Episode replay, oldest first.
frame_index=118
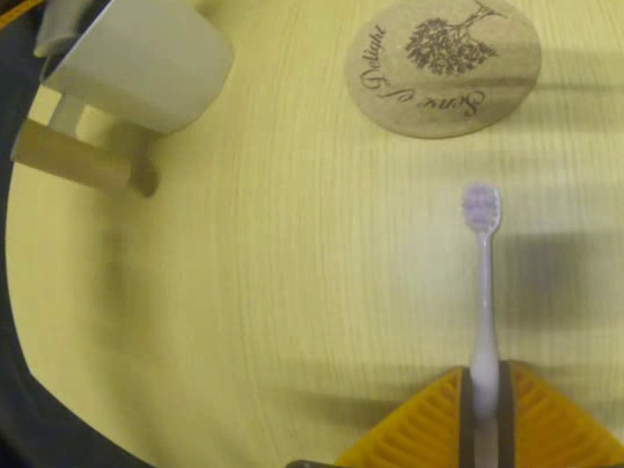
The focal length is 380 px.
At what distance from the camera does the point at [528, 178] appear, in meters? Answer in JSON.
{"value_m": 0.132}

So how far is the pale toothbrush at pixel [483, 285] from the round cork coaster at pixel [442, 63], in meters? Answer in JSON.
{"value_m": 0.116}

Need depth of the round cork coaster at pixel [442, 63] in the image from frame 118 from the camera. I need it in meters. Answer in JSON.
{"value_m": 0.155}

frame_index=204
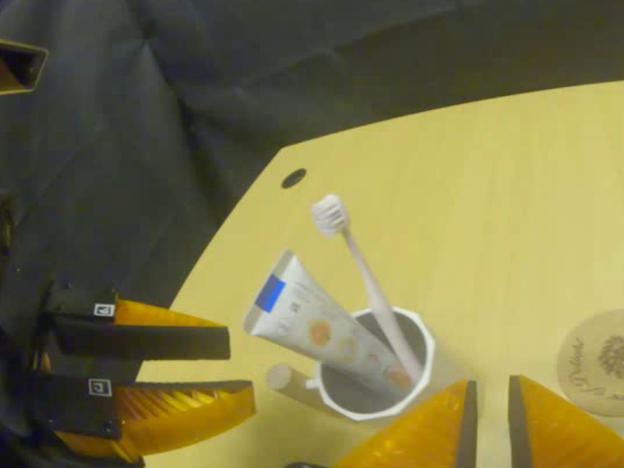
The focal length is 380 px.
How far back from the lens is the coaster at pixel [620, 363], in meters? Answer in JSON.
{"value_m": 0.164}

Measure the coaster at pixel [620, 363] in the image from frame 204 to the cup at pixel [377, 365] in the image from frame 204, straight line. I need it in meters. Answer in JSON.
{"value_m": 0.153}

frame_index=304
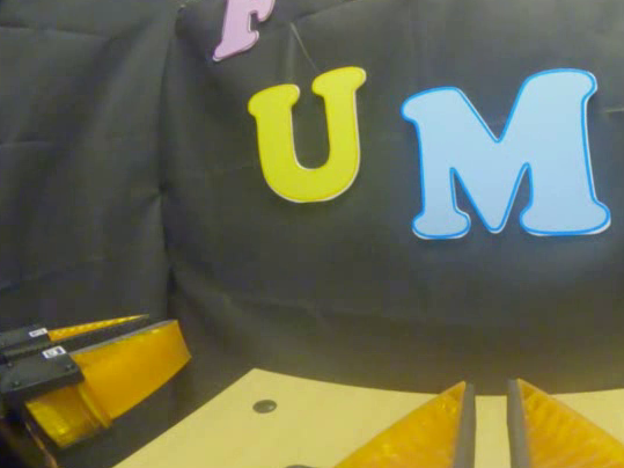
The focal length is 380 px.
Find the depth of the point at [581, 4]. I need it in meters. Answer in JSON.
{"value_m": 0.391}

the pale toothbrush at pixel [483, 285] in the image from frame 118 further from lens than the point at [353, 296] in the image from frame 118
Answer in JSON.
{"value": false}

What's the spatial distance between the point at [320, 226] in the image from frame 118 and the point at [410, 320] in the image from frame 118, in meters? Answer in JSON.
{"value_m": 0.060}

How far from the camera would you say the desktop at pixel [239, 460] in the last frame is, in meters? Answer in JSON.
{"value_m": 0.521}

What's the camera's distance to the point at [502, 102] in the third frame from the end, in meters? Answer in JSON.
{"value_m": 0.140}

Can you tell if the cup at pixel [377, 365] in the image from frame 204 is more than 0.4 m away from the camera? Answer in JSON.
{"value": false}

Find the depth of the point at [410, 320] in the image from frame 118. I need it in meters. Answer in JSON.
{"value_m": 0.146}

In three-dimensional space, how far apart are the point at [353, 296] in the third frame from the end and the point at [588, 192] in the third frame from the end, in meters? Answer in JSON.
{"value_m": 0.109}

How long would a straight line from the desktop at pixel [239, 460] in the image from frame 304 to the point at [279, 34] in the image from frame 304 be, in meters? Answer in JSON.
{"value_m": 0.919}

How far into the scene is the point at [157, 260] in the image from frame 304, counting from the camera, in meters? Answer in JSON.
{"value_m": 1.032}

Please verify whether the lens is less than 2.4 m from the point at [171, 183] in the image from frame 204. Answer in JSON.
{"value": true}

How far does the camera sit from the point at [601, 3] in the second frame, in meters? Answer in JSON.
{"value_m": 0.326}

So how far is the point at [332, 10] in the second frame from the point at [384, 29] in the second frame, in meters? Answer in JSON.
{"value_m": 0.106}

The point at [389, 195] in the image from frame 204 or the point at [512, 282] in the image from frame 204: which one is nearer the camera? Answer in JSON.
{"value": "point at [512, 282] in the image from frame 204"}

